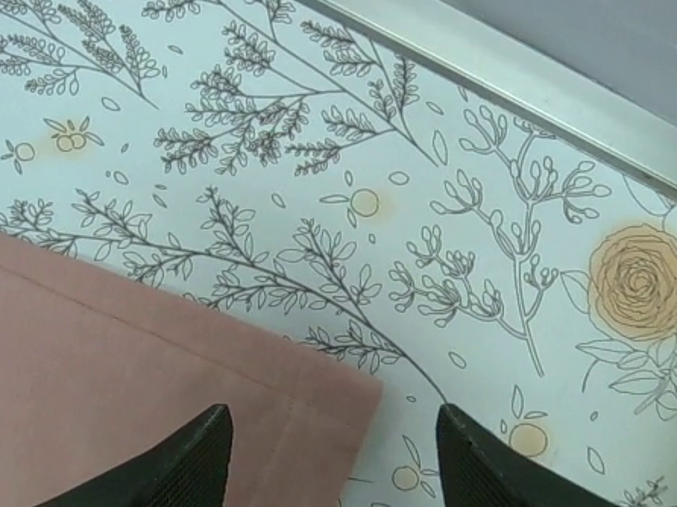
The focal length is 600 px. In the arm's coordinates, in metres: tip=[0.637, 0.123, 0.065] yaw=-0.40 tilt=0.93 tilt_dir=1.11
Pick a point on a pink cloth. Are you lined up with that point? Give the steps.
Pink cloth: pixel (18, 368)
Where the gripper would land if lowered vertically: (323, 407)
Offset right in the picture ~ -0.095 m
Offset up in the picture ~ 0.012 m
Picture right, in the arm's axes = (cos(yaw), sin(yaw)) = (cos(-0.40), sin(-0.40)) = (0.921, -0.389)
Picture up, in the arm's axes = (-sin(yaw), cos(yaw)) = (0.389, 0.921)
Move = offset right * picture right + offset up * picture up = -0.095 * (0.921, -0.389) + 0.012 * (0.389, 0.921) = (-0.083, 0.048) m
New position = tip + move = (0.637, 0.123) + (-0.083, 0.048) = (0.554, 0.171) m
Length of the move = sqrt((-0.083)**2 + 0.048**2) = 0.096 m
Lined up (within 0.02 m)? 0.096 >= 0.02, so no
